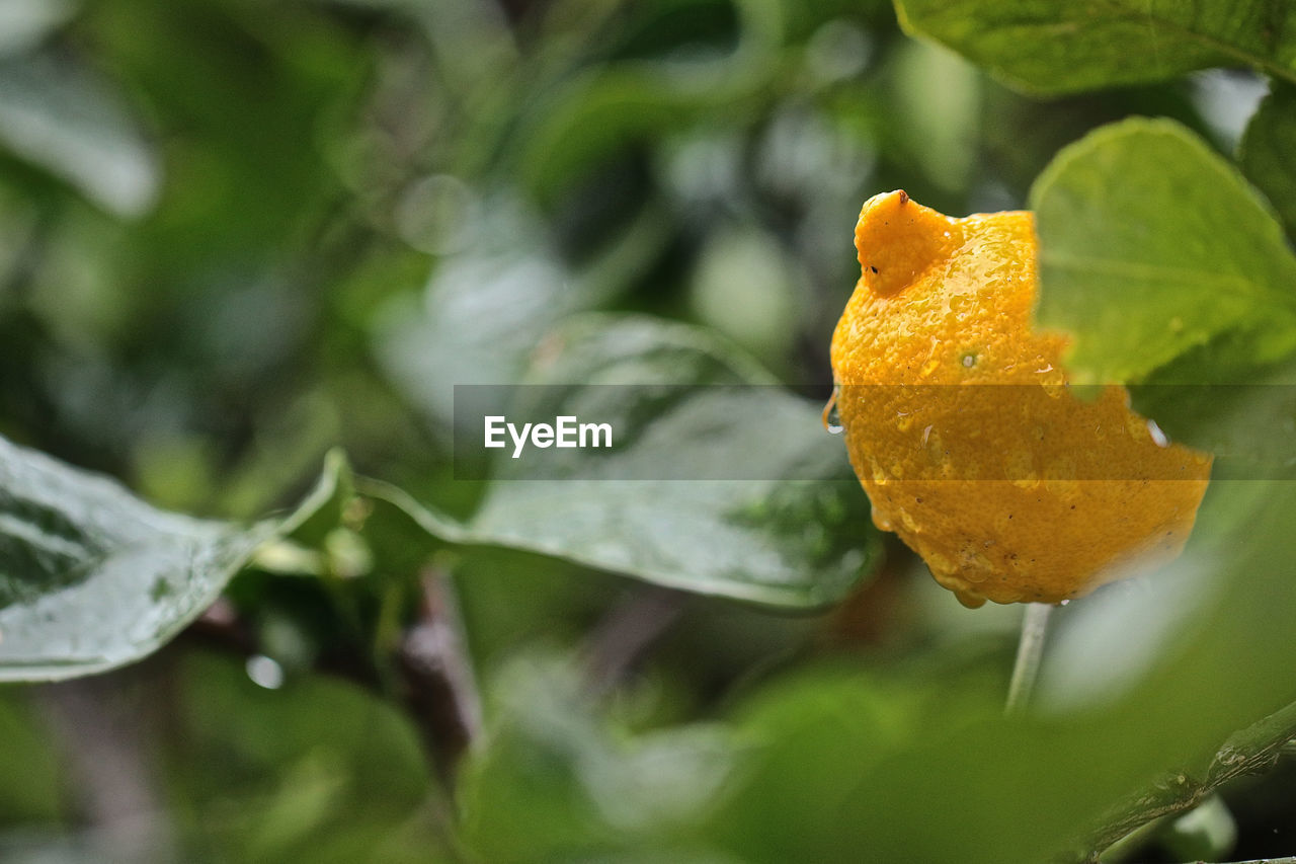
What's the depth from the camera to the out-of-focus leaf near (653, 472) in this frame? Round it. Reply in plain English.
The depth of the out-of-focus leaf near (653, 472) is 0.37 meters.
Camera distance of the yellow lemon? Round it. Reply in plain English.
Along the camera's viewing axis, the yellow lemon is 0.27 meters out.
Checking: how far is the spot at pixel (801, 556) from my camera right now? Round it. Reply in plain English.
The spot at pixel (801, 556) is at a depth of 0.34 meters.
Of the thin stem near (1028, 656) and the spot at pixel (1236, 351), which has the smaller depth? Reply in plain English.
Comparing the thin stem near (1028, 656) with the spot at pixel (1236, 351), the nearer to the camera is the spot at pixel (1236, 351).
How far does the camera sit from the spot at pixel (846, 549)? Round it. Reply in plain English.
The scene depth at the spot at pixel (846, 549) is 0.34 meters.
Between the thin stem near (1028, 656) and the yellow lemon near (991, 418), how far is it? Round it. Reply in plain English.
Taking depth into account, the yellow lemon near (991, 418) and the thin stem near (1028, 656) are 0.05 meters apart.
